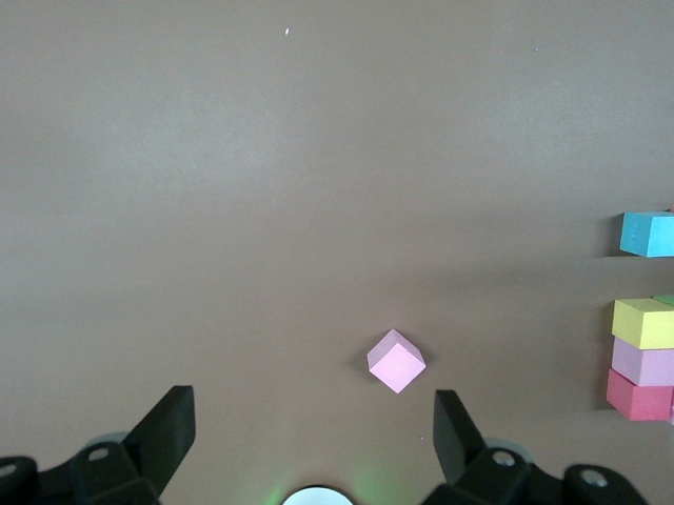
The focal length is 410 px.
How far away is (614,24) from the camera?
57.4 cm

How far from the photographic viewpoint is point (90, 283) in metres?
0.660

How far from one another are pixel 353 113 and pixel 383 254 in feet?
0.716

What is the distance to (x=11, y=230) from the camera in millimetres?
644

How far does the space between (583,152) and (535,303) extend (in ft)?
0.801

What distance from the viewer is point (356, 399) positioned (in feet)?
2.283

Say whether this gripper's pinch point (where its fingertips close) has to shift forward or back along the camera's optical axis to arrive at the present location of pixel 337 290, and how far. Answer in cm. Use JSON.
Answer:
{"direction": "forward", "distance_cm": 49.3}

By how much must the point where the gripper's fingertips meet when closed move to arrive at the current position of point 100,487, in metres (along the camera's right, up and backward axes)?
(-0.043, 0.011, 0.075)

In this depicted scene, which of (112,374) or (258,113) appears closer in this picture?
(258,113)

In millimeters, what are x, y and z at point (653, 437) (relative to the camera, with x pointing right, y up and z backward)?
(545, -314, -705)

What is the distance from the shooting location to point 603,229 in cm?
63.4

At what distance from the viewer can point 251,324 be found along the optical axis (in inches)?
26.42

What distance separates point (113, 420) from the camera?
710 mm

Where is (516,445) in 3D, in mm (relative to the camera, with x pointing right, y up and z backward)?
(309, -331, -711)

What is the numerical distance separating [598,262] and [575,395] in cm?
23.2

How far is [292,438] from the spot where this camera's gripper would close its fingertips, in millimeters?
609

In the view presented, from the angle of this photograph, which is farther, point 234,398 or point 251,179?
point 234,398

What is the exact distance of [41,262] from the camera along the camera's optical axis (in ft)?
2.145

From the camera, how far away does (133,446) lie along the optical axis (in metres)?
0.115

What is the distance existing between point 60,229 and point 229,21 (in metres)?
0.415

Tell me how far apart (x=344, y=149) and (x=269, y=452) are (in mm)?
536

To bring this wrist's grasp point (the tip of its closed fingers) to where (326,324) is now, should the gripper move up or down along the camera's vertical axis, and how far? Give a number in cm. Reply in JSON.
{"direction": "down", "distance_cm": 4.8}

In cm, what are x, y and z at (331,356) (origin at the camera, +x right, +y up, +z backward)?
(-1.5, -16.5, -68.0)

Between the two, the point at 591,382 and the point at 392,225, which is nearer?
the point at 392,225

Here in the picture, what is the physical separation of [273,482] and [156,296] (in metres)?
0.393
